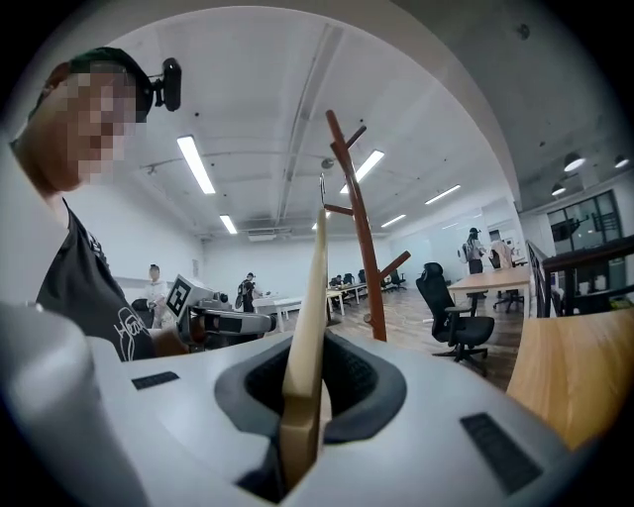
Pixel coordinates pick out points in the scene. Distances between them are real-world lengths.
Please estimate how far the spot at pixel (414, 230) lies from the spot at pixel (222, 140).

Roughly 6.74 m

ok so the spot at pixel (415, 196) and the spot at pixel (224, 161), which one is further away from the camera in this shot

The spot at pixel (415, 196)

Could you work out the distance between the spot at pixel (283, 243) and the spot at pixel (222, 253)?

Roughly 2.24 m

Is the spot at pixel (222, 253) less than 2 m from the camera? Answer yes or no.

No

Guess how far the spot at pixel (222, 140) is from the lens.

Roughly 1.79 m

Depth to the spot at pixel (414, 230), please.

Roughly 5.55 m

